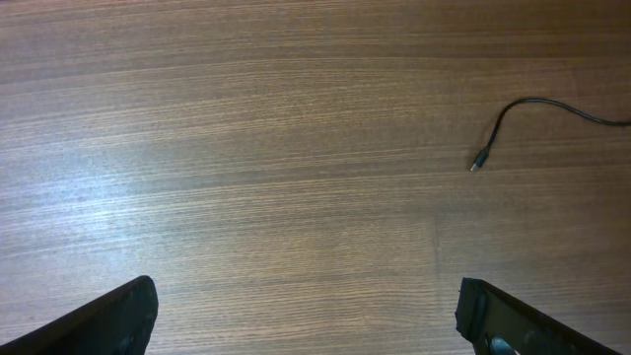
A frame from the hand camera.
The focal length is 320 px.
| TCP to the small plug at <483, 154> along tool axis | 0.232 m |
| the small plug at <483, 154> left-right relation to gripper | right |
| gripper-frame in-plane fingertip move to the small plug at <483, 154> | 0.172 m to the right; 0.042 m down |
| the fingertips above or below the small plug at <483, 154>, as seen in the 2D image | below |
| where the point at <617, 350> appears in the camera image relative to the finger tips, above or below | below |
